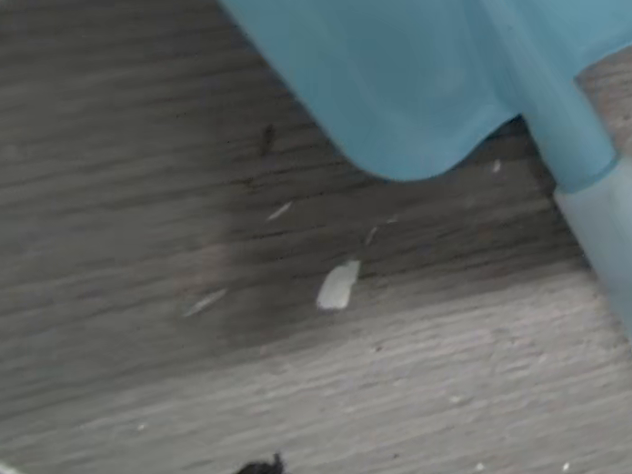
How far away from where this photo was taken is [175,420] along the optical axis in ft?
0.47

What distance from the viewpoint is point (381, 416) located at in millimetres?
141

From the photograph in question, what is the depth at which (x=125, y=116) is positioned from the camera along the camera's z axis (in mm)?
120

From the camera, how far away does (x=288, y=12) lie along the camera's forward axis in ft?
0.33

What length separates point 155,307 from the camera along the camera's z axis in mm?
134

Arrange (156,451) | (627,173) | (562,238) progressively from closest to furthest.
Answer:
(627,173) < (562,238) < (156,451)

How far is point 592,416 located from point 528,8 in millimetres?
93

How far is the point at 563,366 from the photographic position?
0.439ft

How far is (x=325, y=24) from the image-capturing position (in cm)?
10.3

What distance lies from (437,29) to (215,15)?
37mm

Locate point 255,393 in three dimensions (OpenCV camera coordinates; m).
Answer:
(-0.010, 0.029, 0.140)

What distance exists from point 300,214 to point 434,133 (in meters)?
0.03

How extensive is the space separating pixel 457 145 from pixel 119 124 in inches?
2.25

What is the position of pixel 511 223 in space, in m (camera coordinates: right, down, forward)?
(0.039, -0.002, 0.121)

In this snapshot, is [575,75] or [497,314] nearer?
[575,75]

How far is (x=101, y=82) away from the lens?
11.8cm

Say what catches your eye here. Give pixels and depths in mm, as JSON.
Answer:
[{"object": "blue hand trowel", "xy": [377, 33], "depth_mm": 104}]
